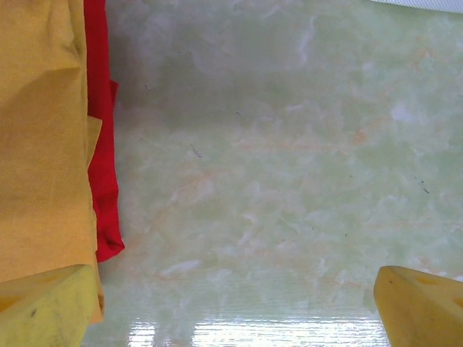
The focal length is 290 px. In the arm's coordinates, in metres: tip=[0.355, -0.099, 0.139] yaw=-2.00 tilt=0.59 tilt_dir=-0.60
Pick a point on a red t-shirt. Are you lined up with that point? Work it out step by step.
Red t-shirt: pixel (101, 144)
Going straight down, the gripper lands at: (217, 222)
Gap right in the image ≈ -0.075 m
Gap up in the image ≈ 0.053 m
Image right, in the arm's axes = (cos(yaw), sin(yaw)) = (cos(-2.00), sin(-2.00)) = (-0.416, -0.909)
Image up, in the arm's axes = (-sin(yaw), cos(yaw)) = (0.909, -0.416)
Move = gap right · image right + gap up · image up = -0.075 · (-0.416, -0.909) + 0.053 · (0.909, -0.416) = (0.079, 0.046) m
Target = tip + move = (0.355, -0.099) + (0.079, 0.046) = (0.434, -0.053) m
Length of the move = √(0.079² + 0.046²) = 0.091 m
Lined up (within 0.02 m)? 0.091 ≥ 0.02, so no
